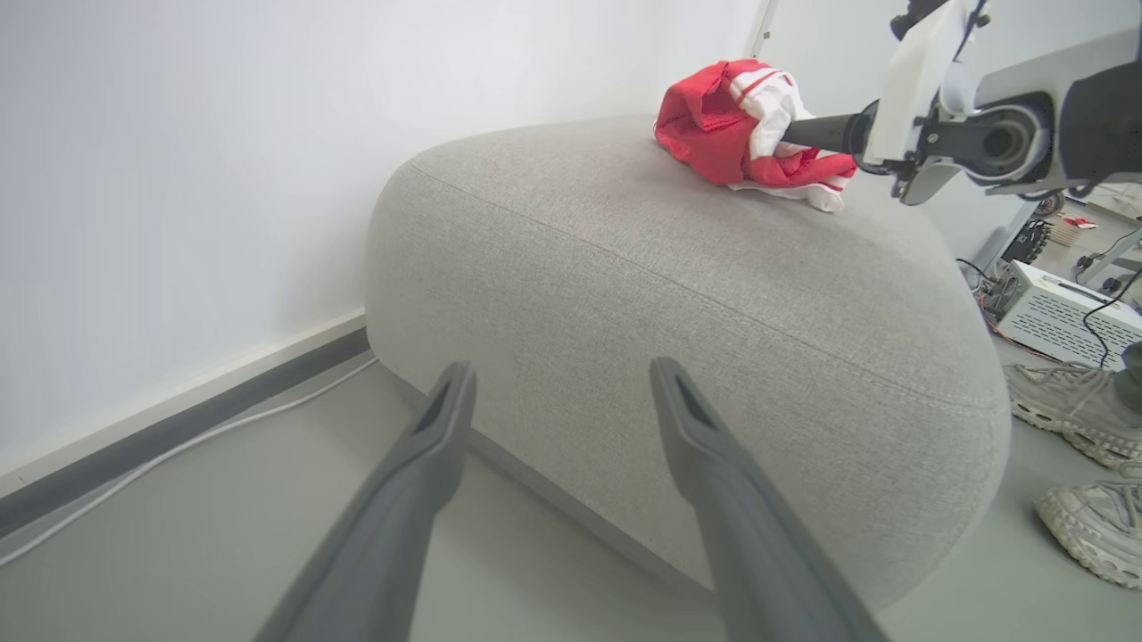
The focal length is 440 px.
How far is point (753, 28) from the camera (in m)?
1.324
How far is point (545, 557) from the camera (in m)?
0.468
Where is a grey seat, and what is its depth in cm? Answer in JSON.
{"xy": [568, 261], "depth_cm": 32.0}
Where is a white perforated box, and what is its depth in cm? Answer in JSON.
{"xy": [1048, 304], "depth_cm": 99.5}
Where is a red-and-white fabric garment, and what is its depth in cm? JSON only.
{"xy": [732, 108], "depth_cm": 35.1}
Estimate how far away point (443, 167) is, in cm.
38.7
